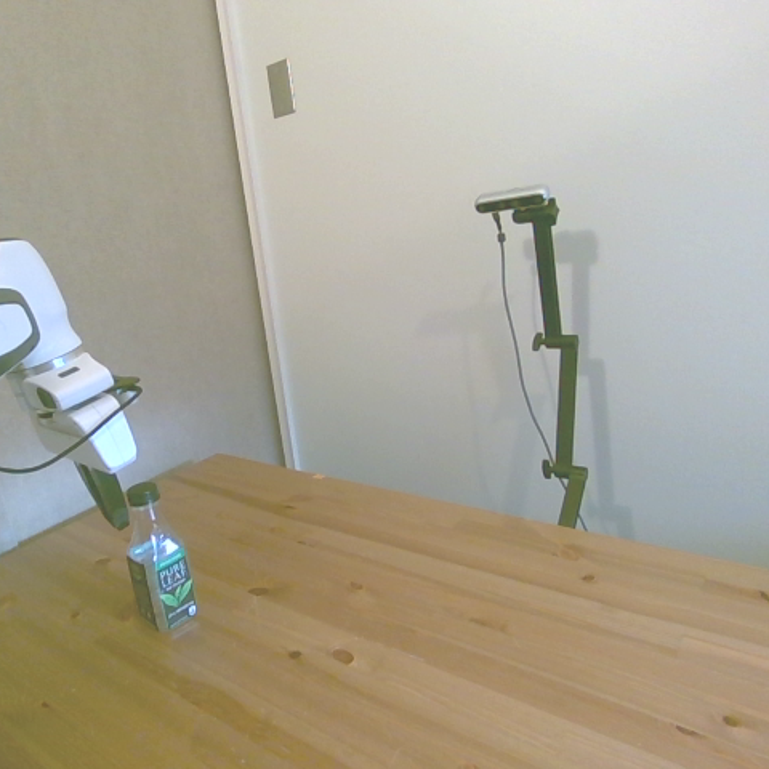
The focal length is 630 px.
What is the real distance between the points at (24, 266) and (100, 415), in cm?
16.9
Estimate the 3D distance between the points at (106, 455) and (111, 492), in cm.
10.3
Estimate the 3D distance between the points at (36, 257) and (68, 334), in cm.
8.5
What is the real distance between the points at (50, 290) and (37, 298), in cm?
2.0
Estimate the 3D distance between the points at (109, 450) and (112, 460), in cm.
1.1
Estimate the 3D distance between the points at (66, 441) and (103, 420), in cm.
9.5
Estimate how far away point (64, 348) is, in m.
0.668
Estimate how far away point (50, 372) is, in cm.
65.8
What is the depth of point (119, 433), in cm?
65.2
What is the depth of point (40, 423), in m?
0.759
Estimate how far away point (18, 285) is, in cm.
63.0
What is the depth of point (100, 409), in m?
0.645
